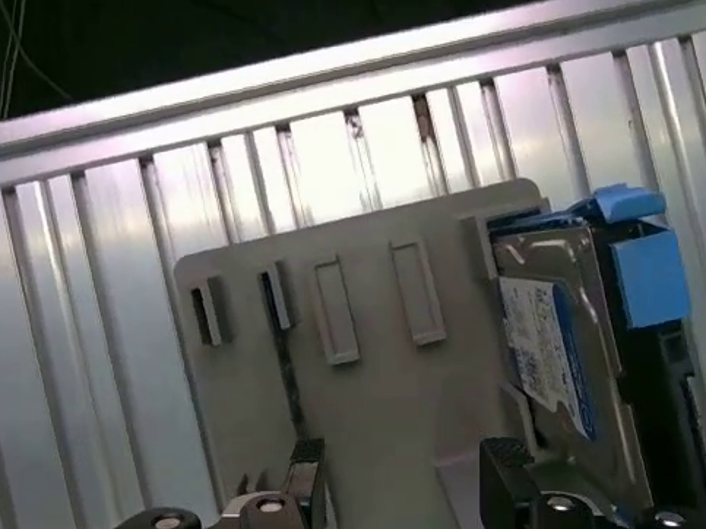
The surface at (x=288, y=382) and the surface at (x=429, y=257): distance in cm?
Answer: 10.2
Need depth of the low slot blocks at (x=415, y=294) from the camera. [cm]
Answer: 31.2
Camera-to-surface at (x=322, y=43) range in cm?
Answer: 114.4
